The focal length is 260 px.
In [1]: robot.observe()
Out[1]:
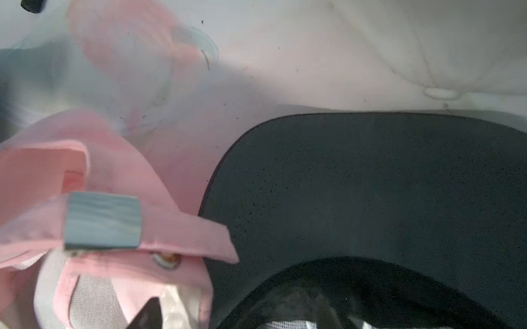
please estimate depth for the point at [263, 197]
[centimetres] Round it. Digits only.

14

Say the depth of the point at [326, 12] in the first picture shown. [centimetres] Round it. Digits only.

18

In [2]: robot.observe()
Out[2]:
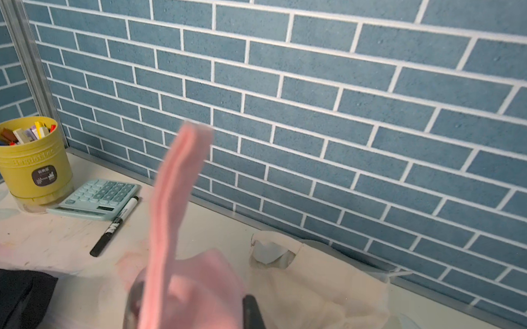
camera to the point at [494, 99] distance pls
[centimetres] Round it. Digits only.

36

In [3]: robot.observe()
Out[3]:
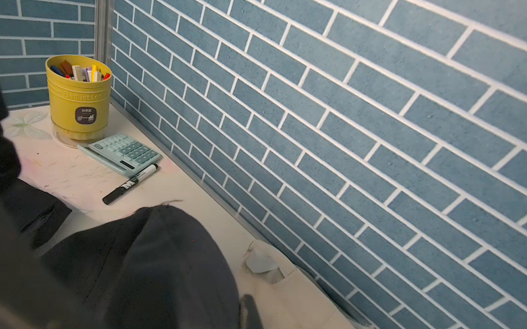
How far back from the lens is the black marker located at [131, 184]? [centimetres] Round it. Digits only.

52

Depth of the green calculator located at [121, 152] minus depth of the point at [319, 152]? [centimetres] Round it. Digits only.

7

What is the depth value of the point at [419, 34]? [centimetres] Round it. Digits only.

37

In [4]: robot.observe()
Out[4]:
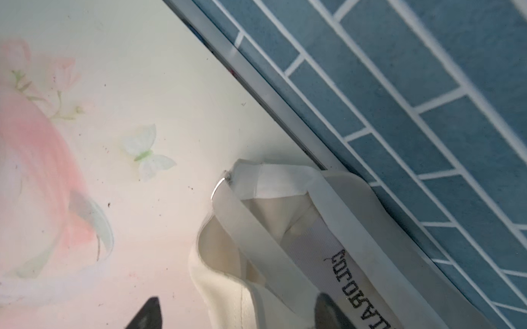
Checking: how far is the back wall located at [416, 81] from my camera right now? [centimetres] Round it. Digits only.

20

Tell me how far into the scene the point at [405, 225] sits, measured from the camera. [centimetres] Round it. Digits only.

33

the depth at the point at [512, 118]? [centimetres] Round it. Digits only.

19

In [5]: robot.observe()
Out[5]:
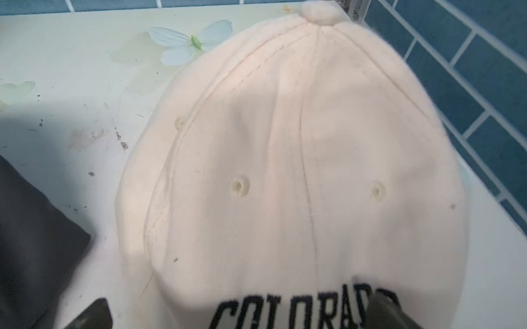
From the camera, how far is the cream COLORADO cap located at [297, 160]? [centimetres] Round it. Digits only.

13

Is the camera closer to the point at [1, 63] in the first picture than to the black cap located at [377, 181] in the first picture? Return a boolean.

False

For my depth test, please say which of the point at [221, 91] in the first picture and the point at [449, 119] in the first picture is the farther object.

point at [221, 91] in the first picture

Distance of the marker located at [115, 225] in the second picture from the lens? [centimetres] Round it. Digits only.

49

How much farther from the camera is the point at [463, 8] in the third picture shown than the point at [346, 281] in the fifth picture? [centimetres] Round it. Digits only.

22

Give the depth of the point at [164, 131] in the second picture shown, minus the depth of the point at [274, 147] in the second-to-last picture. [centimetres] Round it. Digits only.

28

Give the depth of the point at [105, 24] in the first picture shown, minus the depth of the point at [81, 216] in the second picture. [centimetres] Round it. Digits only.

-24

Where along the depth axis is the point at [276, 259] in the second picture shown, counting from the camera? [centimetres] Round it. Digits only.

37

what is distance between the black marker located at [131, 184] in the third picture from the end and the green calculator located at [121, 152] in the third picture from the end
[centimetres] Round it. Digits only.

9

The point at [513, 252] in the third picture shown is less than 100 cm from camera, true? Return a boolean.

True

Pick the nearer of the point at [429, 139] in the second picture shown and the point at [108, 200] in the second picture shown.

point at [429, 139] in the second picture shown

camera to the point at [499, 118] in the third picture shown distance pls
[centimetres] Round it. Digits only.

36

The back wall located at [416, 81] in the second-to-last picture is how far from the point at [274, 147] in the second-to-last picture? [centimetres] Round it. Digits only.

13

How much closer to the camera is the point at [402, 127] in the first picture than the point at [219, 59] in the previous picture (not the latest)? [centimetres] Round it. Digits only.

12

